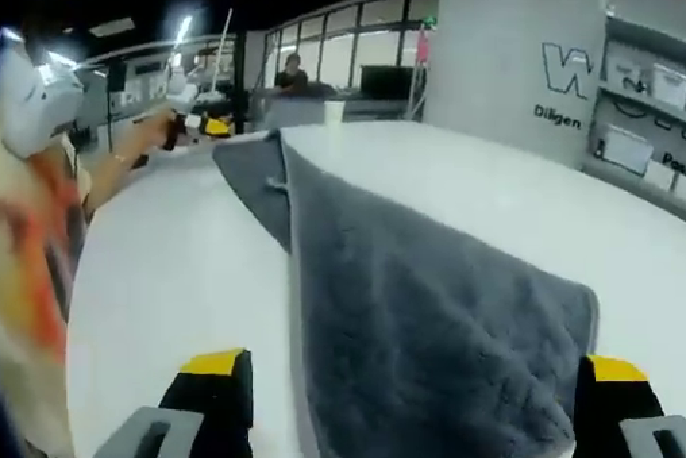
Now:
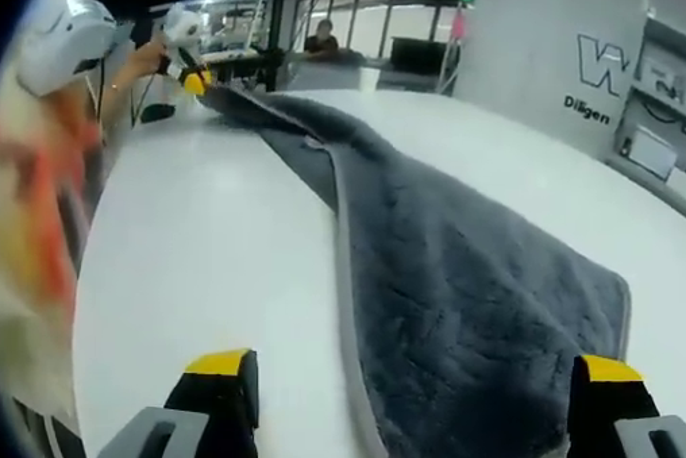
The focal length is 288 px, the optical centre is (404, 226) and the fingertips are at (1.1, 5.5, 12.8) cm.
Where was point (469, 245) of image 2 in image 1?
[415, 280]
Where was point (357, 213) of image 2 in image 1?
[308, 257]
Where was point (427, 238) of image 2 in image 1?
[372, 278]
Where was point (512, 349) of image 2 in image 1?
[455, 381]
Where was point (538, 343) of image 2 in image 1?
[483, 374]
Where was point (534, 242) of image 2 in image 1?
[490, 266]
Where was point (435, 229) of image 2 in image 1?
[381, 268]
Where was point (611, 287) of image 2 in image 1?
[577, 300]
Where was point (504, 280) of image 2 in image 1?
[449, 312]
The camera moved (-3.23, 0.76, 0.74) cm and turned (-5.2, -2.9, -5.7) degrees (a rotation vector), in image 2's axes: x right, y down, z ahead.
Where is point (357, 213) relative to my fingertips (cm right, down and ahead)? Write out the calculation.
In image 1: (308, 257)
Lens distortion: too large to triangulate
Estimated depth ≈ 24.6 cm
Right of the camera = (x − centre x) × depth / focal length = (357 − 404) × 24.6 / 288 = -4.0 cm
Down from the camera = (y − centre y) × depth / focal length = (213 − 226) × 24.6 / 288 = -1.1 cm
Offset = (right, down, depth) − fingertips = (-4.0, -1.1, 24.6) − (1.1, 5.5, 12.8) = (-5.1, -6.6, 11.8) cm
Is that point where the fingertips would close? no
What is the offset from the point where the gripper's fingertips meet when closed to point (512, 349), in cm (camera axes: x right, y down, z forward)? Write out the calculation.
In image 1: (455, 381)
Lens distortion: too large to triangulate
Estimated depth ≈ 14.8 cm
Right of the camera ≈ 6.3 cm
Down from the camera ≈ 7.1 cm
Offset = (right, down, depth) − fingertips = (6.3, 7.1, 14.8) − (1.1, 5.5, 12.8) = (5.2, 1.6, 2.0) cm
Is that point where the fingertips would close? no
